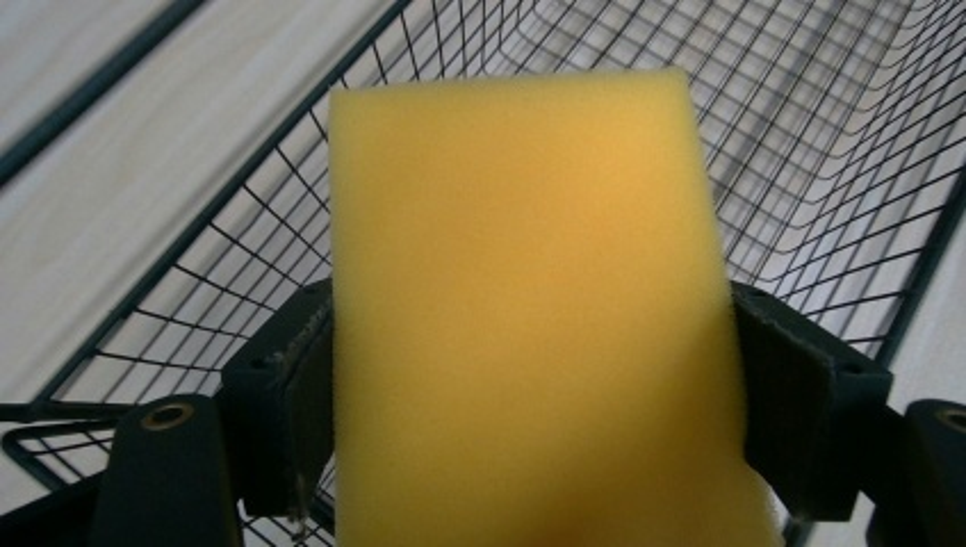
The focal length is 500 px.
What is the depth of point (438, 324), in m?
0.081
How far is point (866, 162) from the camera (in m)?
0.210
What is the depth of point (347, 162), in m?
0.085
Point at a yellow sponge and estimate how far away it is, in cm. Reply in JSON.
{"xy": [541, 413], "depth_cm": 7.8}
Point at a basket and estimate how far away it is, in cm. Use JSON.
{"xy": [830, 83], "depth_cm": 21.9}
